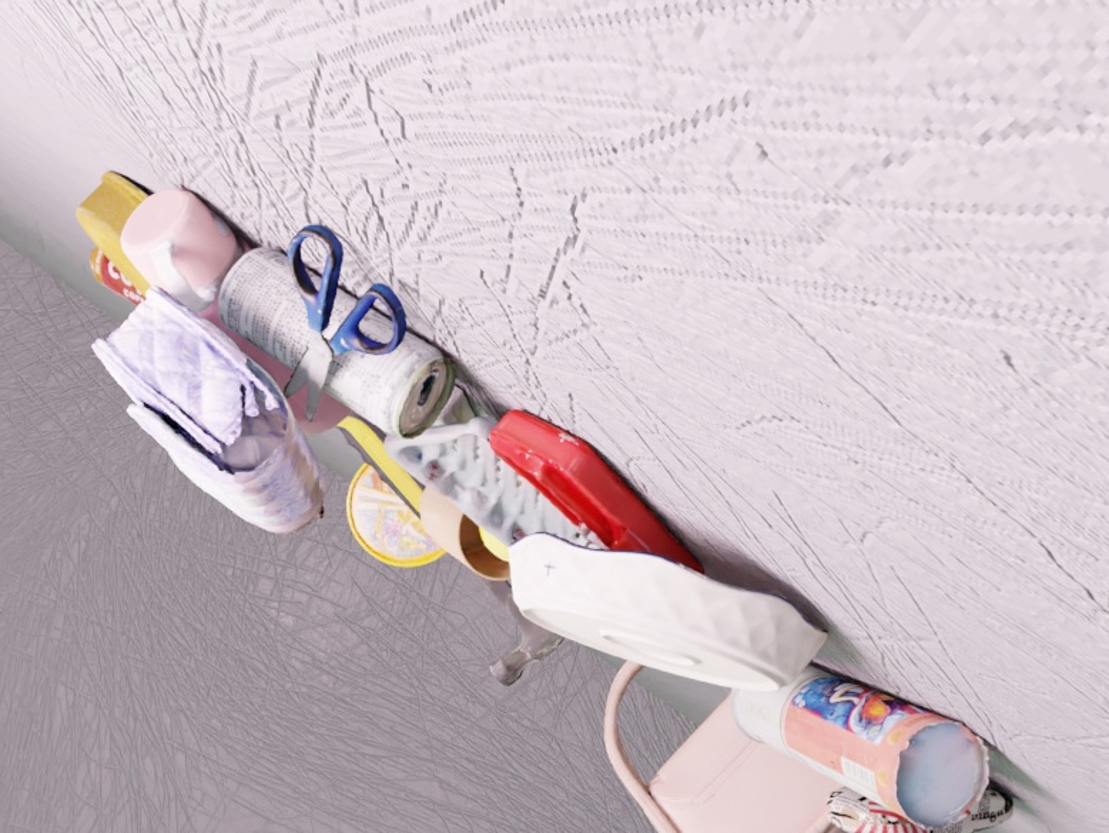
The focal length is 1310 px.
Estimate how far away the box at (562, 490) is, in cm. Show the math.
Opposite edges: (386, 444), (700, 570)
Real span across the line of sight: about 22.1 cm
Span in pixels = sqrt((700 - 386)^2 + (570 - 444)^2) = 338 px
Distance from the camera = focal length * real span / span in pixels = 1310 * 22.1 / 338 = 85.7 cm
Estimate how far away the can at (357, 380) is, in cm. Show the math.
Opposite edges: (231, 266), (443, 409)
Real span across the line of sight: about 15.5 cm
Span in pixels = sqrt((443 - 231)^2 + (409 - 266)^2) = 256 px
Distance from the camera = focal length * real span / span in pixels = 1310 * 15.5 / 256 = 79.3 cm
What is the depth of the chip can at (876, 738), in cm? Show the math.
Opposite edges: (736, 690), (982, 798)
Real span across the line of sight: about 18.4 cm
Span in pixels = sqrt((982 - 736)^2 + (798 - 690)^2) = 269 px
Distance from the camera = focal length * real span / span in pixels = 1310 * 18.4 / 269 = 89.6 cm
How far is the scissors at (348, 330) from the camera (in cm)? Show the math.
Opposite edges: (312, 224), (312, 418)
Real span across the line of sight: about 10.8 cm
Span in pixels = 418 - 224 = 194 px
Distance from the camera = focal length * real span / span in pixels = 1310 * 10.8 / 194 = 72.9 cm
